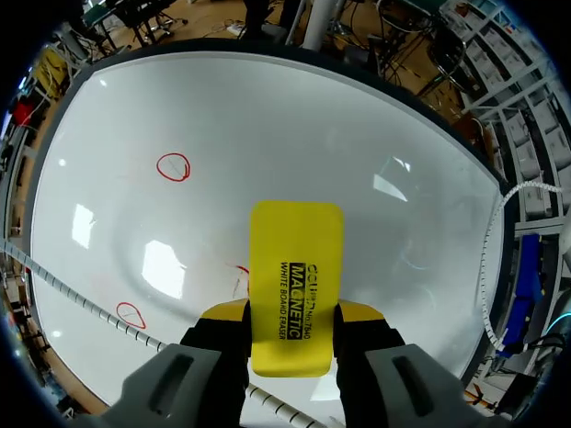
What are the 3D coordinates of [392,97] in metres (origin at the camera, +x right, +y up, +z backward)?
(0.131, 0.146, -0.183)

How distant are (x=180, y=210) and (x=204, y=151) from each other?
0.055 metres

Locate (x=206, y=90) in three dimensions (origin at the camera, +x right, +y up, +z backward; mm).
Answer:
(-84, 130, -162)

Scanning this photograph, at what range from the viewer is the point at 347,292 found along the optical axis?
0.486 feet

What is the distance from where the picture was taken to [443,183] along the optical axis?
174mm

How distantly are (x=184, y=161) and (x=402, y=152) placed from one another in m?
0.215

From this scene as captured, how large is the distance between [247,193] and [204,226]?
4.4cm

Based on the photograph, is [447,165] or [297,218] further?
[447,165]

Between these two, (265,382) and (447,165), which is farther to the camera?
(447,165)

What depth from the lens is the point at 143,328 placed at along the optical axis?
0.125 metres

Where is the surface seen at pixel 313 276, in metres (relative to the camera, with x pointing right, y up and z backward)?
(0.013, -0.030, -0.089)

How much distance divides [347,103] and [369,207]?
112 millimetres

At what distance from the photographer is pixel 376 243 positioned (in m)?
0.156

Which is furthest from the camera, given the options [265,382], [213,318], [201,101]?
[201,101]

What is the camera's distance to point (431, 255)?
0.526 ft

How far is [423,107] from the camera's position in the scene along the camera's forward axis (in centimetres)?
18.9

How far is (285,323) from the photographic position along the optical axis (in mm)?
85

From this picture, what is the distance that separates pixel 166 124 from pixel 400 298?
0.947 ft

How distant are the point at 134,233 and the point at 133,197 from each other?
0.034 meters

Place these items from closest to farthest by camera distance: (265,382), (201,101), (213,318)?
(213,318)
(265,382)
(201,101)

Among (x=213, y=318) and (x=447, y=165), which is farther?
(x=447, y=165)

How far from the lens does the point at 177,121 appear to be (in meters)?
0.155

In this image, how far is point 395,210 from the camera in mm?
162
